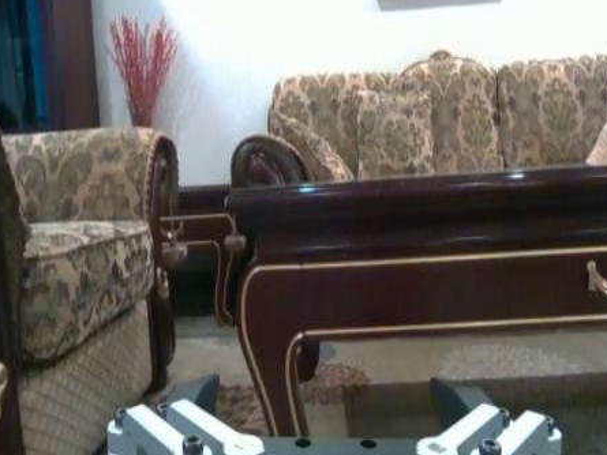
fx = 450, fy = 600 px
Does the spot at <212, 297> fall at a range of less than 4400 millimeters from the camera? Yes.
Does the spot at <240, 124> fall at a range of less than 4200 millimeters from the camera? Yes.
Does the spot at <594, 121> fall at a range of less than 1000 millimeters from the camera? No.
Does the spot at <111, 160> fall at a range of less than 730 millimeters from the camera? No.
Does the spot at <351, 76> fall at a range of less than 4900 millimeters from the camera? Yes.
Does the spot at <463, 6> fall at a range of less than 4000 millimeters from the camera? Yes.
